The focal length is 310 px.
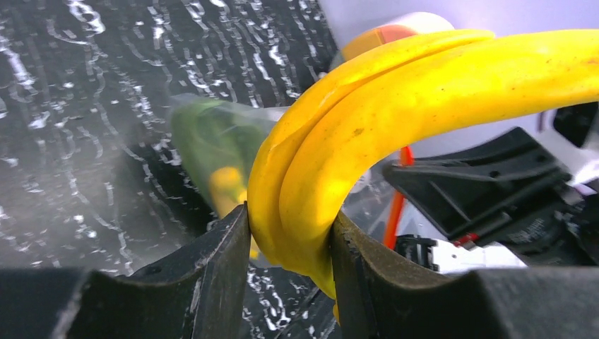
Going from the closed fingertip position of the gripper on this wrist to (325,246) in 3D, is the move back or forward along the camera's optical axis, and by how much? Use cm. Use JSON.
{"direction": "back", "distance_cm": 2.1}

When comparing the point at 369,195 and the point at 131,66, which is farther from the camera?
the point at 369,195

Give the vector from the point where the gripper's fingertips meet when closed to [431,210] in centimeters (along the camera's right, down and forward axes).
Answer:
(12.0, 1.4, 11.3)

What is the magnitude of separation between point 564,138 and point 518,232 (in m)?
0.085

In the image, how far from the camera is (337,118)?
106mm

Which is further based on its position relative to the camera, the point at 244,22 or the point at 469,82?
the point at 244,22

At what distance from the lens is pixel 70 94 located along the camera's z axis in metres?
0.347

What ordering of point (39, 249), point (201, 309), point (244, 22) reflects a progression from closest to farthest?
point (201, 309) < point (39, 249) < point (244, 22)

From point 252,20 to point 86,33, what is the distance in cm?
29.3

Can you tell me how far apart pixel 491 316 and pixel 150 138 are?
16.89 inches

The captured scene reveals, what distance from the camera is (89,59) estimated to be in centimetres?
36.7

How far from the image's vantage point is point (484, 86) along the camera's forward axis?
0.093 metres

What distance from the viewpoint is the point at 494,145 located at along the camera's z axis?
0.835 ft

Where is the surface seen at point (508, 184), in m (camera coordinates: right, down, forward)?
(0.167, 0.010, 0.235)

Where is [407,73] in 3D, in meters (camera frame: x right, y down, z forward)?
(0.037, -0.032, 0.099)

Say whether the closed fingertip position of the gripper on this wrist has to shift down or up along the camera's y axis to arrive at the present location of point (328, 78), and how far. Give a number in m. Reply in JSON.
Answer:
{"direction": "up", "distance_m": 0.052}

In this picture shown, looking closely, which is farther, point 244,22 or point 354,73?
point 244,22

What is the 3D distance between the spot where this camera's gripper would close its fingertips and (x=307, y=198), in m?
0.037

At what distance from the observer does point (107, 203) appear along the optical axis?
0.353 metres

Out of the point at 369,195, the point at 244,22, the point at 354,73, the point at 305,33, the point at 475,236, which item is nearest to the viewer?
the point at 354,73

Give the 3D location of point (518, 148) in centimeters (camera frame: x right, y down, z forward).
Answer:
(18.1, -1.9, 24.4)

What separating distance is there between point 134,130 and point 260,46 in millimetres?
296

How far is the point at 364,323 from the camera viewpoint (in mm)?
77

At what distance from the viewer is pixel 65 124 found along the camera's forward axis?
0.338 m

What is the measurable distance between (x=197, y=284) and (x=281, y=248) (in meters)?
0.063

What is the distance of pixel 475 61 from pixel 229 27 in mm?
518

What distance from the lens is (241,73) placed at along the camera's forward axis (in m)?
0.531
